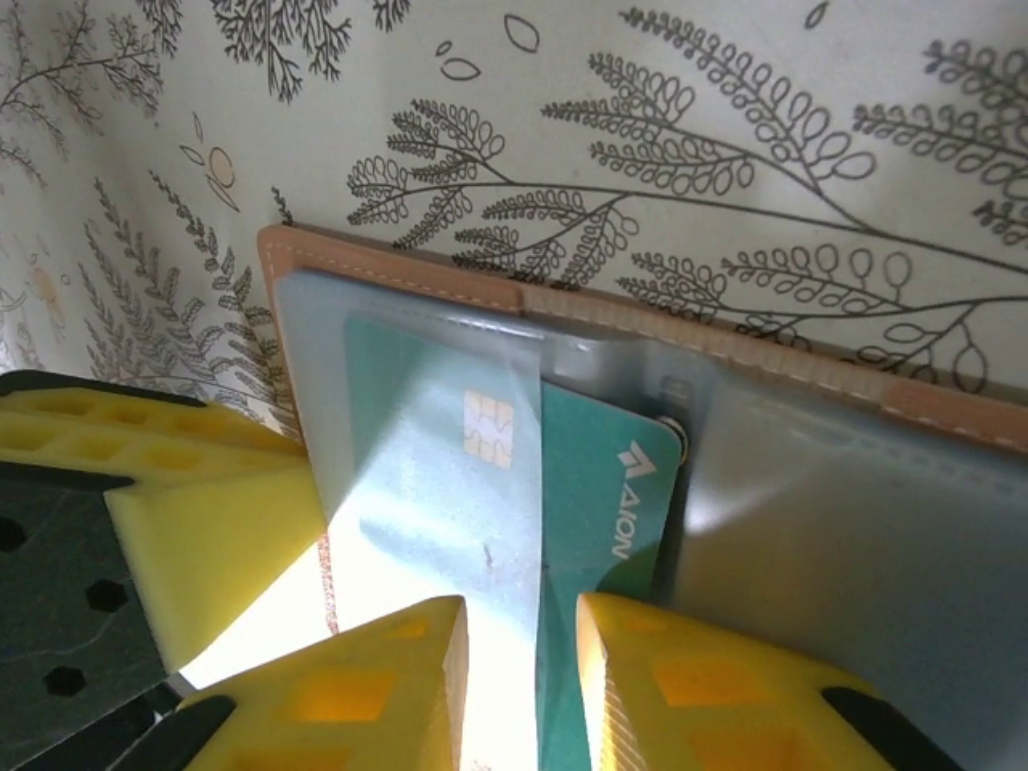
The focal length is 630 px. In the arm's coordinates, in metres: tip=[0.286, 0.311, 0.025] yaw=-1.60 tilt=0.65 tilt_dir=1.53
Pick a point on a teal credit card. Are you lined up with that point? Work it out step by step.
Teal credit card: at (603, 484)
Going straight down, the gripper lands at: (548, 601)
Offset right in the picture ≈ 0.009 m
Offset up in the picture ≈ 0.024 m
Picture right, in the arm's axes = (cos(yaw), sin(yaw)) = (cos(-1.60), sin(-1.60)) = (-0.029, -1.000)
Picture up, in the arm's axes = (-sin(yaw), cos(yaw)) = (1.000, -0.029)
Move = offset right * picture right + offset up * picture up = 0.009 * (-0.029, -1.000) + 0.024 * (1.000, -0.029) = (0.024, -0.010) m
Target = tip + move = (0.286, 0.311) + (0.024, -0.010) = (0.310, 0.301) m
Distance to move = sqrt(0.024^2 + (-0.010)^2) = 0.026 m
Lined up (within 0.02 m)? 0.026 >= 0.02, so no
